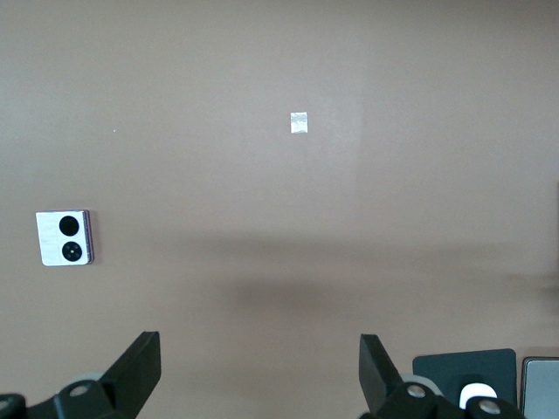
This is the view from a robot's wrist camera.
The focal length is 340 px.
Jaw opening for the lilac-white phone at (63, 237), in mm? 78 mm.
Find the depth of the grey slab at (541, 385). Report lengths in mm. 528 mm.
For this image, determine the depth of the lilac-white phone at (63, 237). Report lengths in mm. 514 mm.
